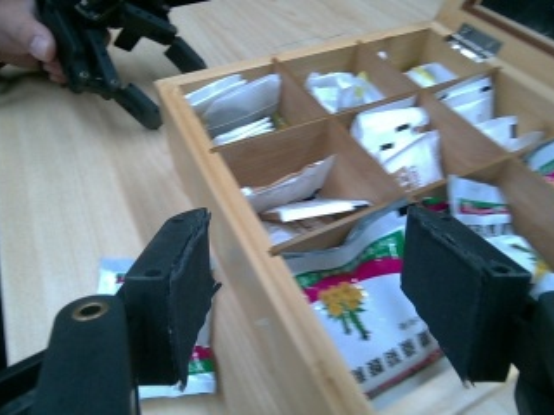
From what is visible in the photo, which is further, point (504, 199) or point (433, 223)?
point (504, 199)

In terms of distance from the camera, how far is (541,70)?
249 millimetres

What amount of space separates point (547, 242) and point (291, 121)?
0.161m

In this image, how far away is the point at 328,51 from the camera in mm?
269

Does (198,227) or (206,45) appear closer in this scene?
(198,227)

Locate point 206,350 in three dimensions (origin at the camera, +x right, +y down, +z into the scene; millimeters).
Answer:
(-37, 75, 197)

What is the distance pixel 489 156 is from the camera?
209 millimetres

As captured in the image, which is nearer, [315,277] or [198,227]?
[198,227]

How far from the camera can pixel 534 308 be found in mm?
69

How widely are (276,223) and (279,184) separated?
23mm

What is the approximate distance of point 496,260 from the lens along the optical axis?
0.241ft

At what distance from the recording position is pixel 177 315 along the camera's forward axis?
71mm

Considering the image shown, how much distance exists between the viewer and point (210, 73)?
0.789 feet

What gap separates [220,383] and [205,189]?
9.9 centimetres

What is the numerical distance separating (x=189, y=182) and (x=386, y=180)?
125mm

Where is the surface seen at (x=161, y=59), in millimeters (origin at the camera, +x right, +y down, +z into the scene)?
(-123, -158, 398)

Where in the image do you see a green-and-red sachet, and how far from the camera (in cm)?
(359,319), 15.8 cm

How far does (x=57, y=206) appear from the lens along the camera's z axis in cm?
26.3
